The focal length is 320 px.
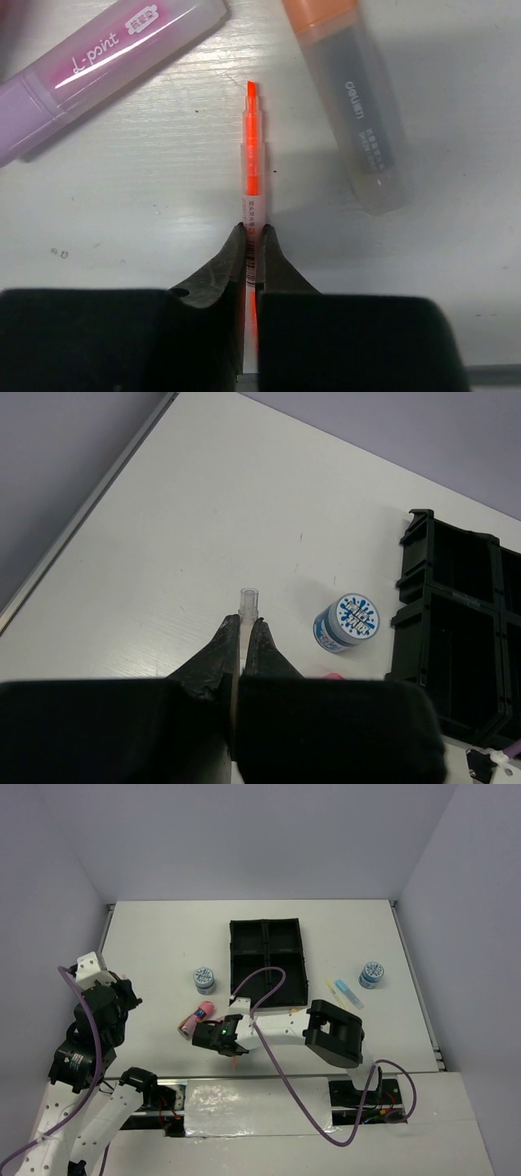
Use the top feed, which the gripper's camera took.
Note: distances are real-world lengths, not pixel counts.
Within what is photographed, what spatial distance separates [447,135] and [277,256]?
88 millimetres

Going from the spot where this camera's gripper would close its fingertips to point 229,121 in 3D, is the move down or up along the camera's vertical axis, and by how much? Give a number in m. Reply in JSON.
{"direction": "up", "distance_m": 0.049}

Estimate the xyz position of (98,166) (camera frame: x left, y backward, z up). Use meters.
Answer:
(0.076, -0.143, 0.012)

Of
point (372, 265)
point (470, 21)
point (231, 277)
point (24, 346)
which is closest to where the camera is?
point (24, 346)

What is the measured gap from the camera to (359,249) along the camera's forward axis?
150mm

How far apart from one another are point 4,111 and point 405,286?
18.8 cm

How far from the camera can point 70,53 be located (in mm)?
115

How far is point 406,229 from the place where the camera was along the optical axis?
146 mm

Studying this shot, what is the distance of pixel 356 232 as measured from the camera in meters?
0.15

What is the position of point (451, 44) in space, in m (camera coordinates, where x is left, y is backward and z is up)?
(-0.070, -0.121, 0.057)

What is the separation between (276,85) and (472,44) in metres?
0.08

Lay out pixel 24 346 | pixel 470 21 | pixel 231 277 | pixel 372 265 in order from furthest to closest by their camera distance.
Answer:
pixel 372 265 > pixel 470 21 > pixel 231 277 > pixel 24 346

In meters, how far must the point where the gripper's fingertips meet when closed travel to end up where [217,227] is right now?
0.02

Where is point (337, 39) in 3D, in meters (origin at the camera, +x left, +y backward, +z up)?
(-0.024, -0.110, 0.053)

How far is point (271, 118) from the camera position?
13.3 cm

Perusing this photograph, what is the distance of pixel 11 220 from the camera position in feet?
0.51

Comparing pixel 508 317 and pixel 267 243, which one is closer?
pixel 267 243

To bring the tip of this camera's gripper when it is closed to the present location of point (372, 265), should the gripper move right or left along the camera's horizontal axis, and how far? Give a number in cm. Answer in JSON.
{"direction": "right", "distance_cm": 5.6}

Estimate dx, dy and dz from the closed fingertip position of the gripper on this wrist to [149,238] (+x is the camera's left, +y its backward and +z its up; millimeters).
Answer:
(51, -5, -2)

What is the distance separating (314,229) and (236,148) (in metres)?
0.05

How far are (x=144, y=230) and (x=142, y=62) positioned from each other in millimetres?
75

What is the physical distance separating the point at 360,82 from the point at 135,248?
12.6 cm

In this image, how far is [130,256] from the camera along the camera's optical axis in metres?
0.16

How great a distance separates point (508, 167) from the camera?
0.14m

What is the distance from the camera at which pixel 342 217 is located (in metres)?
0.15

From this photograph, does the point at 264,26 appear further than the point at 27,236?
No

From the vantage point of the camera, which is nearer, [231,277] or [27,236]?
[231,277]
